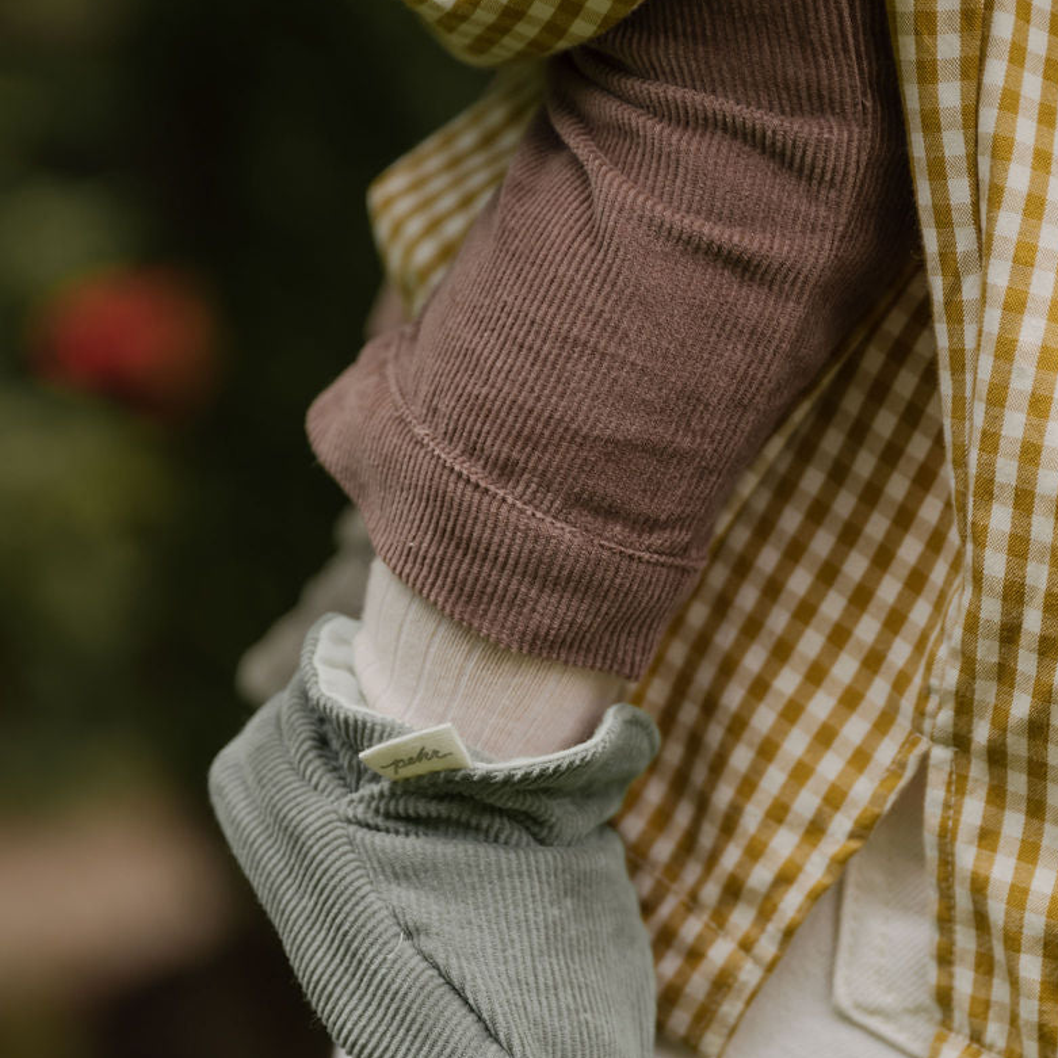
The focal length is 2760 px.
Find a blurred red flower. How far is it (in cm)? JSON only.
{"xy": [132, 340], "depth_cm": 110.9}
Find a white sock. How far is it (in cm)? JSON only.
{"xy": [470, 678], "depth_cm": 57.0}
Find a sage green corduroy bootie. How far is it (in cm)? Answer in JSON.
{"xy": [455, 924], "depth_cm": 55.6}
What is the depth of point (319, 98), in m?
1.084
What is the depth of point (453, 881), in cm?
56.1
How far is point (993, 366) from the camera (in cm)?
55.4
